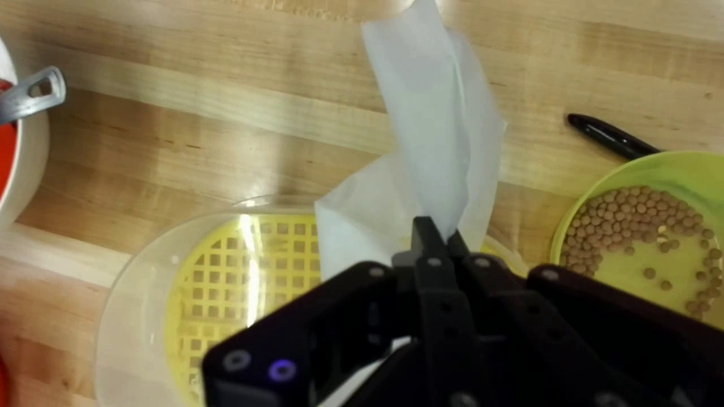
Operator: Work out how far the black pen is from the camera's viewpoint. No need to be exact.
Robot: 24 cm.
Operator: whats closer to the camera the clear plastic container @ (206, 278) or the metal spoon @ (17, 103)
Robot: The metal spoon.
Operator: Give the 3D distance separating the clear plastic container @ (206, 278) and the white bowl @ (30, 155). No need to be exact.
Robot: 12 cm.
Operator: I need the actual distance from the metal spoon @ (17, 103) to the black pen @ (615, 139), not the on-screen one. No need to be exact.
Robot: 32 cm.
